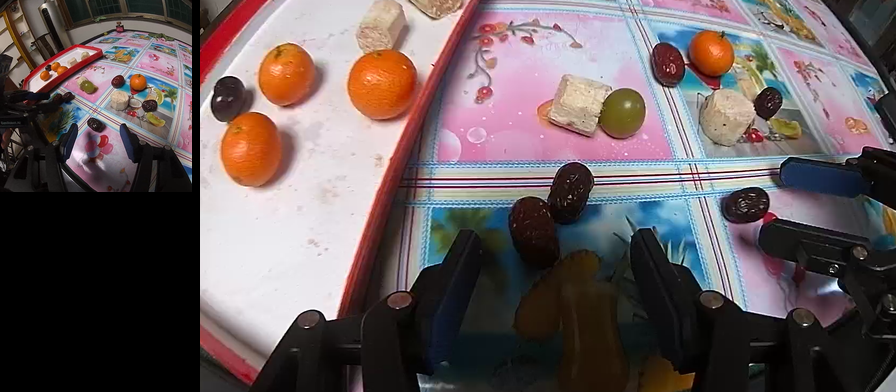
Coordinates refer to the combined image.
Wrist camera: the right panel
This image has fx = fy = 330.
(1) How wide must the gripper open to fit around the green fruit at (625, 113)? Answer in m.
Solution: 0.023 m
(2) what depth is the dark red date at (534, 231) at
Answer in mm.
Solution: 124 mm
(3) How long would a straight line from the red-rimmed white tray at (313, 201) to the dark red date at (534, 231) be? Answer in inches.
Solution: 4.2 in
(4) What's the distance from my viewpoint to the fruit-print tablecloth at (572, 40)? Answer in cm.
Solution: 21.3 cm
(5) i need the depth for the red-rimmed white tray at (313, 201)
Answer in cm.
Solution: 12.5 cm
